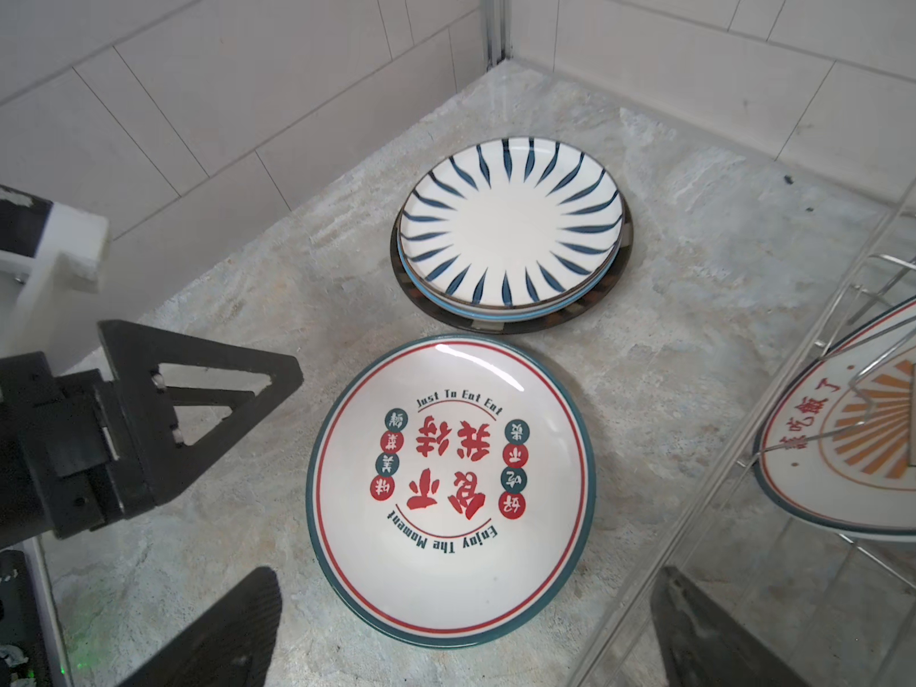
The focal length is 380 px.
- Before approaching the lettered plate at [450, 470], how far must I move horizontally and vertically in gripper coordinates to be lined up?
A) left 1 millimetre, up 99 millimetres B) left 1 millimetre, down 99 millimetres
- B
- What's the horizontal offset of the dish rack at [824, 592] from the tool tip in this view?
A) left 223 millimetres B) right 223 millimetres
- B
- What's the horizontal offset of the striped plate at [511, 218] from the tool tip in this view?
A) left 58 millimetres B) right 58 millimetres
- B
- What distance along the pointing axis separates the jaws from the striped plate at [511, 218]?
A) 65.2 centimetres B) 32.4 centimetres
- B
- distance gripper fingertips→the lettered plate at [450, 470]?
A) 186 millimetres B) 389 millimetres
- A
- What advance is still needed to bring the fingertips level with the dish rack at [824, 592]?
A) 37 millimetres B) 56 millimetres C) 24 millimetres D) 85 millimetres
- D
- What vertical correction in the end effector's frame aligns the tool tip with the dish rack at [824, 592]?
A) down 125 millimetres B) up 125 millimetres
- A
